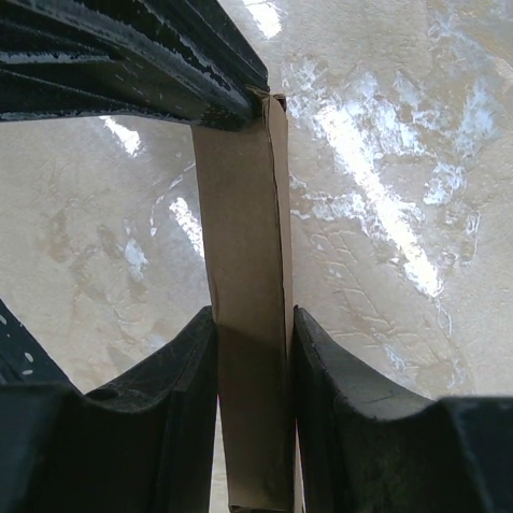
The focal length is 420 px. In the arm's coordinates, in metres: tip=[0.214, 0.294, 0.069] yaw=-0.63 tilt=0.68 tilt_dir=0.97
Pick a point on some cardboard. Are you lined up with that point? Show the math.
Cardboard: at (243, 177)
Where the gripper would land if lowered straight down: (256, 315)
Offset right in the image ≈ -0.003 m
Offset up in the image ≈ 0.048 m
Image right, in the arm's axes = (cos(yaw), sin(yaw)) = (cos(-0.63), sin(-0.63)) = (0.808, -0.589)
Image up, in the arm's axes = (-sin(yaw), cos(yaw)) = (0.589, 0.808)
Move = offset right × image right + offset up × image up = -0.003 × (0.808, -0.589) + 0.048 × (0.589, 0.808) = (0.026, 0.041) m
Target = tip + move = (0.214, 0.294) + (0.026, 0.041) = (0.240, 0.335) m
Length of the move = √(0.026² + 0.041²) = 0.049 m
Lined up (within 0.02 m)? 0.049 ≥ 0.02, so no
